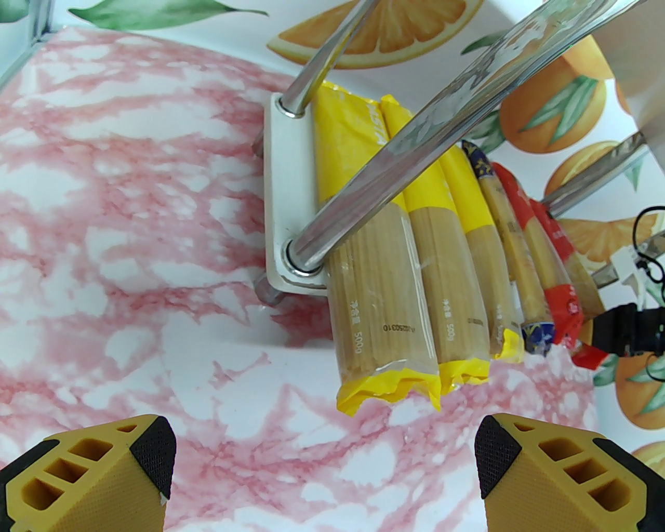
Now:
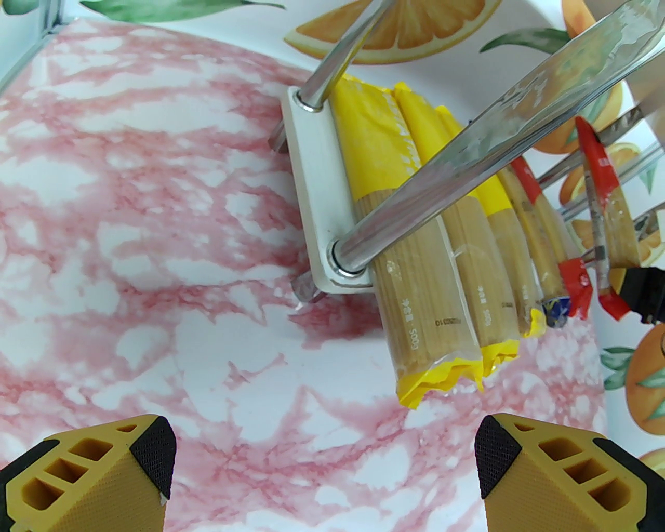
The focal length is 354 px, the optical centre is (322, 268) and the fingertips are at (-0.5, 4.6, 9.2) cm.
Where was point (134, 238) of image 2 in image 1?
[121, 242]
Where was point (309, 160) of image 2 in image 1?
[279, 163]
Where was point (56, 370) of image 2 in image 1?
[48, 371]
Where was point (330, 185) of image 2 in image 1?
[298, 187]
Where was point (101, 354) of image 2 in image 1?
[90, 354]
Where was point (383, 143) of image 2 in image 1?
[356, 149]
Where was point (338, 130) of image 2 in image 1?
[315, 135]
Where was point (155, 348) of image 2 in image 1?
[142, 348]
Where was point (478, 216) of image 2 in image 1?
[453, 229]
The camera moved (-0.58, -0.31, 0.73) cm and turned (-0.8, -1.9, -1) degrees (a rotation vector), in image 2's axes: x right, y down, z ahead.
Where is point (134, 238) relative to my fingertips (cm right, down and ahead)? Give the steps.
Same point in image 1: (121, 242)
Lens distortion: small
With the camera's turn undone = (121, 242) rotated by (0.8, 1.9, 1) degrees = (137, 234)
Disparity in y = 234 - 238 = -4 px, too small to triangulate
Depth by eye ≈ 23.7 cm
Right of the camera ≈ -14.3 cm
Down from the camera ≈ -2.3 cm
From the fingertips = (right, down, depth) - fingertips = (-14.3, -2.3, 23.7) - (-0.5, 4.6, 9.2) = (-13.8, -6.9, 14.5) cm
Between the fingers? no
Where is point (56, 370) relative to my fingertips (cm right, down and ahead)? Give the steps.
Same point in image 1: (48, 371)
Lens distortion: too large to triangulate
Depth by eye ≈ 17.1 cm
Right of the camera ≈ -17.6 cm
Down from the camera ≈ 6.8 cm
From the fingertips = (right, down, depth) - fingertips = (-17.6, 6.8, 17.1) - (-0.5, 4.6, 9.2) = (-17.1, 2.2, 7.9) cm
Between the fingers? no
